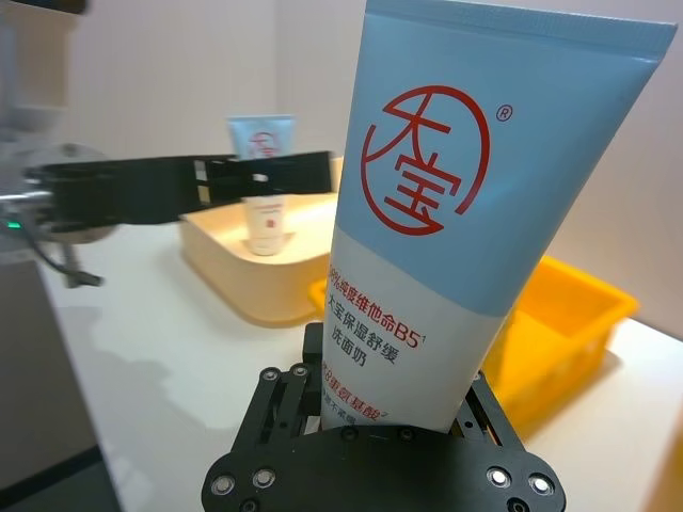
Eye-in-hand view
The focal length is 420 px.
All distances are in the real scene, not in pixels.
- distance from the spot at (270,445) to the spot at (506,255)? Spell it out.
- three inches
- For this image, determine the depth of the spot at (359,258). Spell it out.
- four inches
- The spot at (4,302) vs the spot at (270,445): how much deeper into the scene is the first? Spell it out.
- twenty-four inches
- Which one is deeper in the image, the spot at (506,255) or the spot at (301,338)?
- the spot at (301,338)
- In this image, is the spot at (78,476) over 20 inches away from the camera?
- yes
